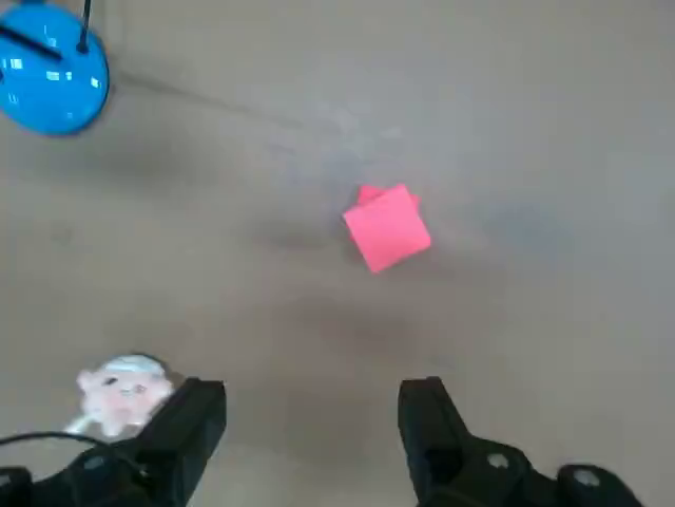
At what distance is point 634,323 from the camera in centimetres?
49.2

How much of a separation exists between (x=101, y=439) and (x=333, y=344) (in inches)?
13.38

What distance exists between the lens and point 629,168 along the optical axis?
18.17 inches

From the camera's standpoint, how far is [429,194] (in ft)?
1.56

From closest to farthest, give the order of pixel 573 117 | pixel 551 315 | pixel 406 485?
pixel 573 117
pixel 551 315
pixel 406 485

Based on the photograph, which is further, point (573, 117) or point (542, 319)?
point (542, 319)

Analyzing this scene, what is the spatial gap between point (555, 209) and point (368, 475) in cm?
41.4

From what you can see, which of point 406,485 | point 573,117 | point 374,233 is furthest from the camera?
point 406,485

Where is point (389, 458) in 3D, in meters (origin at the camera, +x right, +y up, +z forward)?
(0.065, -0.266, 0.537)

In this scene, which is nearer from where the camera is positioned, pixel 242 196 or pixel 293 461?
pixel 242 196

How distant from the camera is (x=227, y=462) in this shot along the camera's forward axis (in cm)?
54.8

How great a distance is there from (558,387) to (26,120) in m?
0.71

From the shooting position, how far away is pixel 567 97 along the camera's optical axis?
0.45 m

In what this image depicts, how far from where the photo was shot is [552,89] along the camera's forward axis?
45.0 centimetres

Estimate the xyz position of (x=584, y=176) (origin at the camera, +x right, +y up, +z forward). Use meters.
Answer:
(0.280, 0.093, 0.465)

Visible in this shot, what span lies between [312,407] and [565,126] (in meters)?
0.45

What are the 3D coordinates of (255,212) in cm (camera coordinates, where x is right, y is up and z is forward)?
(-10.1, 5.4, 48.7)

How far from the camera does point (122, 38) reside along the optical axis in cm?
46.0

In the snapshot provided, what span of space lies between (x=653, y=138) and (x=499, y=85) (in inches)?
7.27

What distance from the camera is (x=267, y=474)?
0.55 metres

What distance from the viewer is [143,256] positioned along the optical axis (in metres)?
0.50

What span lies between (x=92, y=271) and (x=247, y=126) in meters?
0.27
